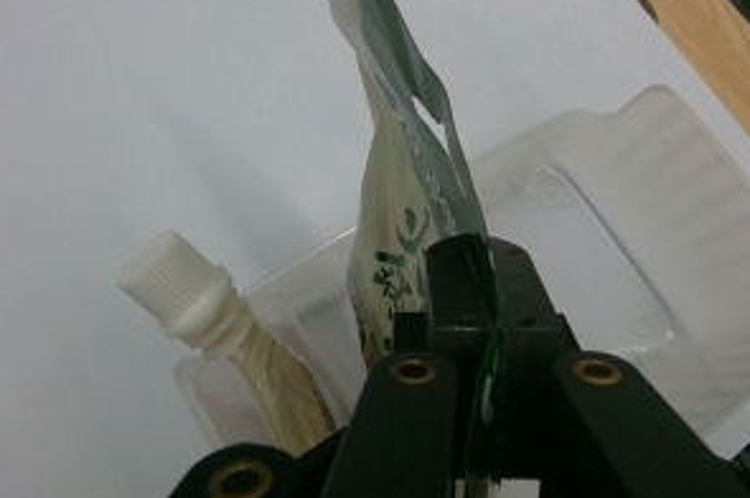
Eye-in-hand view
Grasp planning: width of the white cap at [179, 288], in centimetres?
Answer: 2.0 cm, roughly.
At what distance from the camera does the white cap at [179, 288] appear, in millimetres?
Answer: Roughly 117 mm.
